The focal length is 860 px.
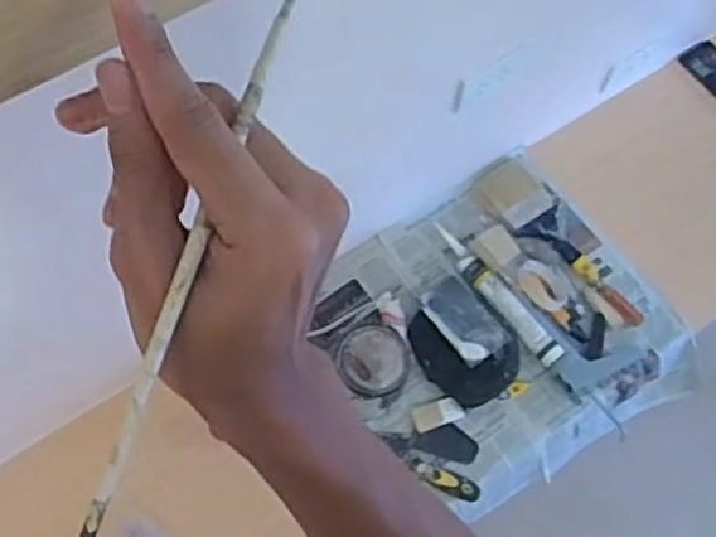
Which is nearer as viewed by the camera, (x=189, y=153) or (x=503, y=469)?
(x=189, y=153)

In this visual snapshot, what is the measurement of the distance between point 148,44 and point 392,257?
110.0 centimetres

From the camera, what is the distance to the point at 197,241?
0.878 ft

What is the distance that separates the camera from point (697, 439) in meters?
2.002

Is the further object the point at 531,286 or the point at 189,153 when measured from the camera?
the point at 531,286

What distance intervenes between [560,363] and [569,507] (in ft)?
2.681

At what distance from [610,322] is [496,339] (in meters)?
0.197

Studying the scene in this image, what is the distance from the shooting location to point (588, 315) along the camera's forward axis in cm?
132.1

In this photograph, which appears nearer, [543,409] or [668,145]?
[543,409]

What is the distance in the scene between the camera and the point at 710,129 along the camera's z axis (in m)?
1.568

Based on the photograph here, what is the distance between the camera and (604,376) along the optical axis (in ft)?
4.239

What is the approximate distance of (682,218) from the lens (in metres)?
1.735

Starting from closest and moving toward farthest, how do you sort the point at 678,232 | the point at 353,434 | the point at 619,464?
the point at 353,434, the point at 678,232, the point at 619,464

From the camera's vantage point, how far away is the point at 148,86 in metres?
0.247

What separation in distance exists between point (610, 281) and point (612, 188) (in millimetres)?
484

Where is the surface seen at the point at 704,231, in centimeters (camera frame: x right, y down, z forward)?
(69.3, -7.4, 172.3)

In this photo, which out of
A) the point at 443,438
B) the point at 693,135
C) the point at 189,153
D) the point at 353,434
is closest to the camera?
the point at 189,153

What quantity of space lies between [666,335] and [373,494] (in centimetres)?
110.3

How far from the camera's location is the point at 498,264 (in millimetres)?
1315

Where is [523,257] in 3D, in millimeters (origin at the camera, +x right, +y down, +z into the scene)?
(260, -17, 1346)

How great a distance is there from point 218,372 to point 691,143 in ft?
4.959

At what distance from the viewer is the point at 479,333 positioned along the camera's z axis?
4.154ft

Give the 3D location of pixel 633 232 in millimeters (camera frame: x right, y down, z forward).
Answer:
(587, -77, 1834)
